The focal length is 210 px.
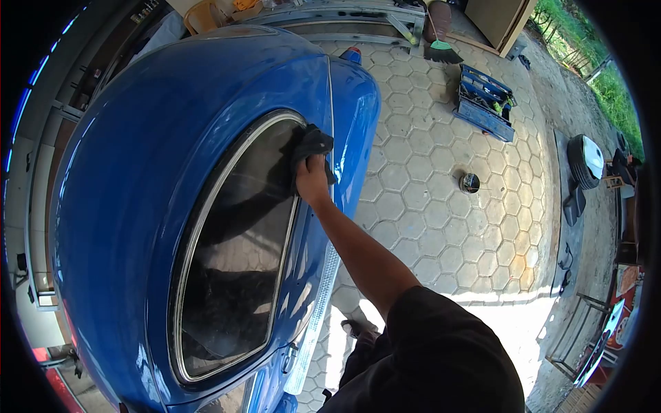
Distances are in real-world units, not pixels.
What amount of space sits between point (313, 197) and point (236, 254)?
2.058m

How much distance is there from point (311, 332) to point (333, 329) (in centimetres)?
28.6

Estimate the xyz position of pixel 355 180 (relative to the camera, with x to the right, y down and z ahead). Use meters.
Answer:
(0.110, -0.140, 0.849)

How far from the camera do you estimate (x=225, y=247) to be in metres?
2.318

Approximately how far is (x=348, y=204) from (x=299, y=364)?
43.68 inches

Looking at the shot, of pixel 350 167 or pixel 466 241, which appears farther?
pixel 466 241

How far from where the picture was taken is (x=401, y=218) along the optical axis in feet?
4.511

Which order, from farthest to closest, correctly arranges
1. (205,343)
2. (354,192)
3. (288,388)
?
(288,388), (354,192), (205,343)

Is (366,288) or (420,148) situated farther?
(420,148)

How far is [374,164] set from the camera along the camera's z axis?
1419 mm

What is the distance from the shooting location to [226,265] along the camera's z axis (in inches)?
92.30

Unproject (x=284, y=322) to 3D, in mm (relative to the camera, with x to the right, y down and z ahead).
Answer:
(-138, 340, 600)

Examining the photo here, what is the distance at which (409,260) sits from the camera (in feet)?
4.412

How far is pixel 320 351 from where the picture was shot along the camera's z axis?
1.372 metres

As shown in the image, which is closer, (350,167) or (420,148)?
(350,167)

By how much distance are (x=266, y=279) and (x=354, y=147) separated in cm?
57.2

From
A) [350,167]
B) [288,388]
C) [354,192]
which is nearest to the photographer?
[350,167]

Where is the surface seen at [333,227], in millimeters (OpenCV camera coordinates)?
(11, 28, 457)

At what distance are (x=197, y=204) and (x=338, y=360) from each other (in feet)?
5.148

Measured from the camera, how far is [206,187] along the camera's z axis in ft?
0.964

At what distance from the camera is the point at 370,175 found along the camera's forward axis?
1.421 m

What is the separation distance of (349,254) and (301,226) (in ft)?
0.670

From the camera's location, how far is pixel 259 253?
6.415 feet
